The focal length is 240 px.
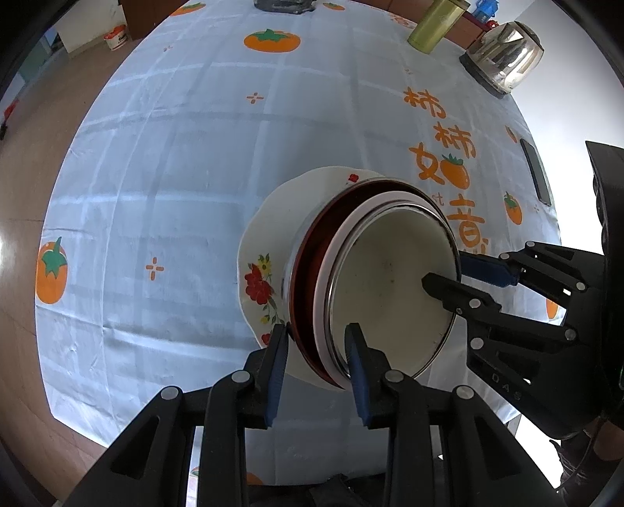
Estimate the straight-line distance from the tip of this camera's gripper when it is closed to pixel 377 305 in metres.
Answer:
0.060

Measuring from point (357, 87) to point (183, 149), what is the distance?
23.4cm

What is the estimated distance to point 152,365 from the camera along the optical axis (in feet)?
0.574

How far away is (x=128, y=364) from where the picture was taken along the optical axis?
0.169 m

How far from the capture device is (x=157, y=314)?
7.16 inches

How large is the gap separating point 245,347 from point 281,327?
0.103m

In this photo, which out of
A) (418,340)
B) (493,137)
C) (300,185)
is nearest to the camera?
(418,340)

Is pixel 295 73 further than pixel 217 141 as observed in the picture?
Yes

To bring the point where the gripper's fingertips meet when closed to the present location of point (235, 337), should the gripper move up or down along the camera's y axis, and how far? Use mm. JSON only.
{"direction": "down", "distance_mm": 25}

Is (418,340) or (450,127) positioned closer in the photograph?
(418,340)

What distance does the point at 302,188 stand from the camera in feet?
0.586

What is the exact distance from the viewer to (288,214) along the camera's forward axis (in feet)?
0.588

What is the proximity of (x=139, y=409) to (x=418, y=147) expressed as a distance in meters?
0.443

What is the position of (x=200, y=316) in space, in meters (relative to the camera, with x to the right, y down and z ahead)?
(-0.100, 0.042, 0.191)

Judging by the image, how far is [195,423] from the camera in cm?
6.3

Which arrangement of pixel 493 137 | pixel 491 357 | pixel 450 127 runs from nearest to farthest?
1. pixel 491 357
2. pixel 450 127
3. pixel 493 137

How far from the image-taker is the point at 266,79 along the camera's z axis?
22.9cm

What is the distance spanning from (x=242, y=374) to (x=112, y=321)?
200 mm

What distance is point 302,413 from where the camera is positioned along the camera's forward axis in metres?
0.198

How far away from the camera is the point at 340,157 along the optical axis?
0.233 meters

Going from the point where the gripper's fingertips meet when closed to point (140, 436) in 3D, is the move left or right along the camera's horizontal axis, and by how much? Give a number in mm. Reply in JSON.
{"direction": "left", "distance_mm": 52}

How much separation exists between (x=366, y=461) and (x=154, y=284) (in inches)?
11.36

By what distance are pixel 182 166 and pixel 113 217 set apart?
93mm

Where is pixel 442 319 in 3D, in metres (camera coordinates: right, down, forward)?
(0.088, 0.035, 0.146)

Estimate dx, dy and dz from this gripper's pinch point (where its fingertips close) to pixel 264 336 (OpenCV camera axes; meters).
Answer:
(-0.035, 0.012, 0.028)

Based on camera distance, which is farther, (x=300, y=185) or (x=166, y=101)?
(x=166, y=101)

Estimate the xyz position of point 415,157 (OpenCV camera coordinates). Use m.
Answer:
(0.124, -0.136, 0.254)
